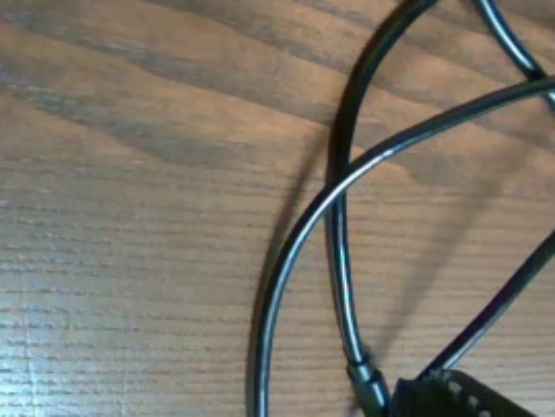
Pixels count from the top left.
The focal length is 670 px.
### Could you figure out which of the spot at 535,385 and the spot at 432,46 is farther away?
The spot at 535,385

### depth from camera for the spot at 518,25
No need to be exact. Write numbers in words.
Twenty-two centimetres

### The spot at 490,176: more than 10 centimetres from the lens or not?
Yes

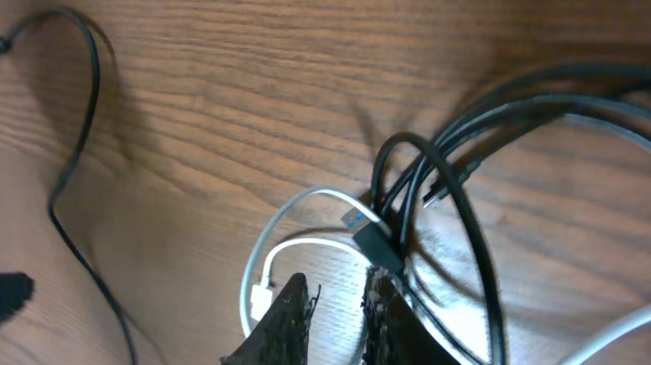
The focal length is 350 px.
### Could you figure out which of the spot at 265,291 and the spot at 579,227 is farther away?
The spot at 265,291

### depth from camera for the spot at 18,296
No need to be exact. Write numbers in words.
Twenty centimetres

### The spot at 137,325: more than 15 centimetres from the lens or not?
Yes

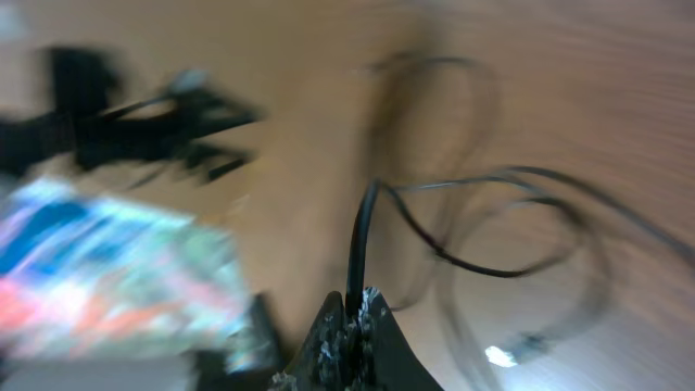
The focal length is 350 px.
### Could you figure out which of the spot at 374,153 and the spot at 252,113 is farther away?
The spot at 374,153

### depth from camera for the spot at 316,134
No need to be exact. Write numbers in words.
Seventy-three centimetres

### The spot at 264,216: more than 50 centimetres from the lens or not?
Yes

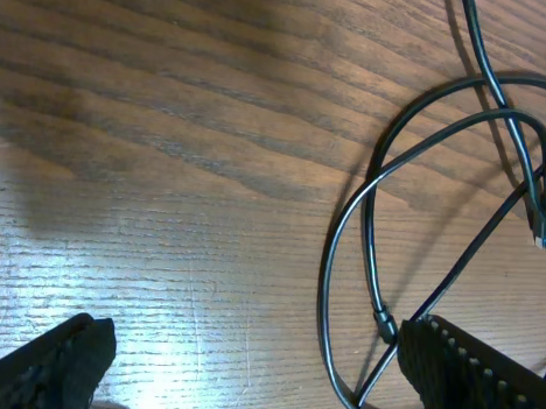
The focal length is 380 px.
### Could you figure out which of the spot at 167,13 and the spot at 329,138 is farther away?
The spot at 329,138

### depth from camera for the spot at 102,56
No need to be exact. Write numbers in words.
Thirteen centimetres

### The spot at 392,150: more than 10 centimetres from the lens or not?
Yes

